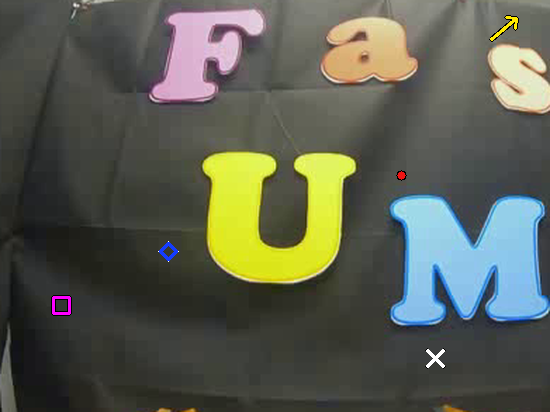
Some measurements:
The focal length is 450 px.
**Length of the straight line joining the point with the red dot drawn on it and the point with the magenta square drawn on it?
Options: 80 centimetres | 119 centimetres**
80 centimetres

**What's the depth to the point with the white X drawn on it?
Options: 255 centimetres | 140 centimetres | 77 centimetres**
77 centimetres

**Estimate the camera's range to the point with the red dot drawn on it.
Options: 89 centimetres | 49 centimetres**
89 centimetres

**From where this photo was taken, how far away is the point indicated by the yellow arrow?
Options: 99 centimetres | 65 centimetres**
99 centimetres

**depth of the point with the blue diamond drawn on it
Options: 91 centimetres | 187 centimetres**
91 centimetres

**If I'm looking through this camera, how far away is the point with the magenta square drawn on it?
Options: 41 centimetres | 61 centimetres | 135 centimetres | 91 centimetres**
91 centimetres

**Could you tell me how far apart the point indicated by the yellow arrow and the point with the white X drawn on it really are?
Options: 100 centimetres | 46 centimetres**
100 centimetres

